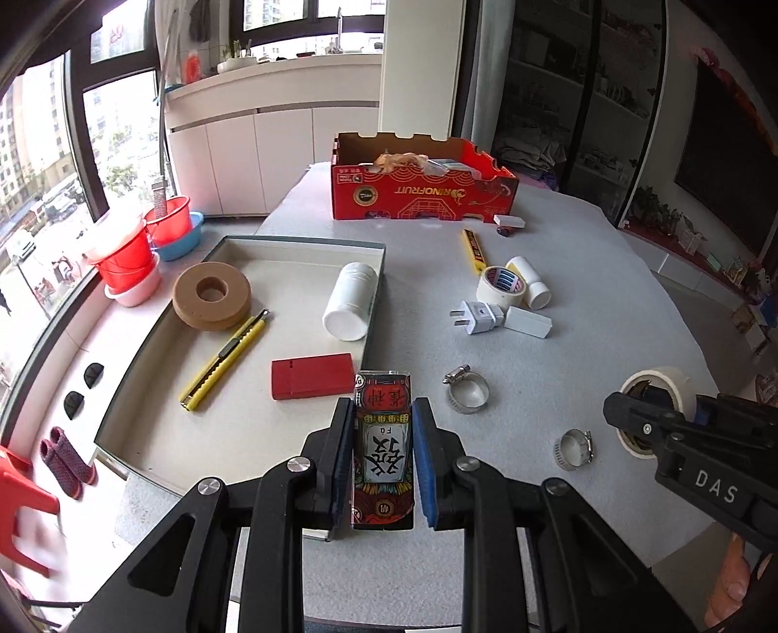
Query: Taking the camera as the origin, where is the white plug adapter? Express it as x, y, z in meters along x right, y down, z forward.
Result: [0.093, -0.015, 0.281]
Query: Tell me the coordinates of the brown tape roll in the camera's frame of reference, where the axes are x right, y down, z forward, in meters.
Result: [-0.176, -0.038, 0.275]
Query: Determine the vector, in meters, from the camera's origin to the yellow bar, with components along x right, y down, z forward.
Result: [0.125, -0.112, 0.380]
